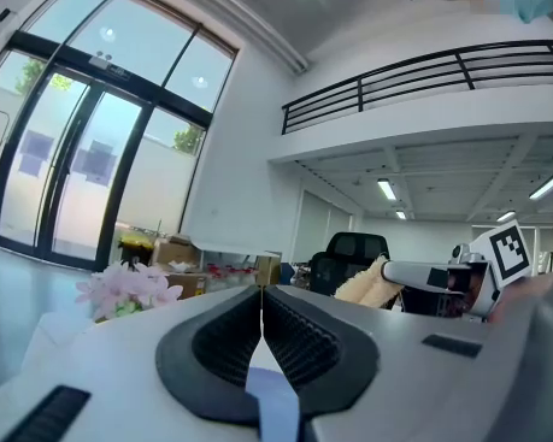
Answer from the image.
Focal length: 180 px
Query: How much distance separates the camera from the spot at pixel (257, 248) (meters)?
Result: Around 3.07 metres
Query: Estimate the camera's range to the spot at pixel (158, 88). Report lengths in meters.
Result: Around 1.82 metres
Query: What's the distance from my viewpoint to the spot at pixel (287, 233) (meters)?
Result: Around 3.56 metres
Query: Please report the distance between the lens and the spot at pixel (110, 223). Report lengths in meters.
Result: Around 1.71 metres
Query: What's the camera's distance to the spot at pixel (100, 208) (meters)?
Result: Around 1.62 metres
